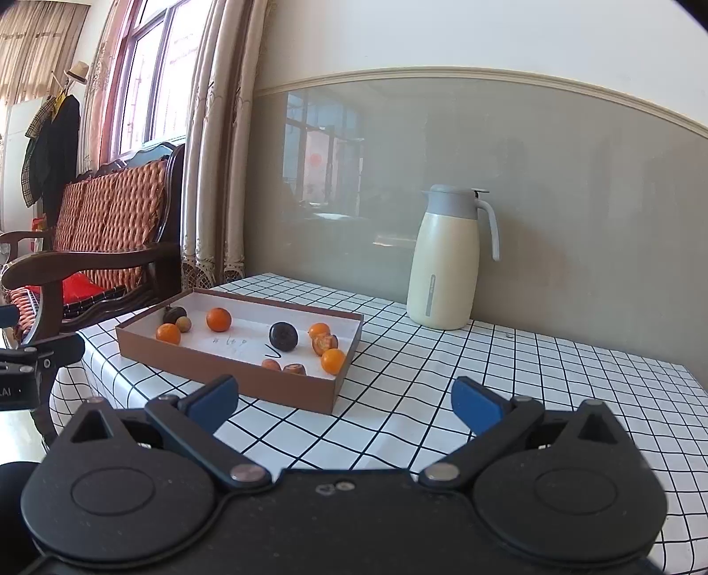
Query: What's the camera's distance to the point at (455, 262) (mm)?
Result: 580mm from the camera.
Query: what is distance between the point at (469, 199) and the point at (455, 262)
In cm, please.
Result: The distance is about 12.0cm.
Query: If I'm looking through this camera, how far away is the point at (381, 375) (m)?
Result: 0.450m.
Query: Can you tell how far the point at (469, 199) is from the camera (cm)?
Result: 55.8cm from the camera.
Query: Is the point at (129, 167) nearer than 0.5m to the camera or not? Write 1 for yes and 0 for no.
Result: 0
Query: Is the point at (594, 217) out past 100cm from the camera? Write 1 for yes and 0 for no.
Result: 0
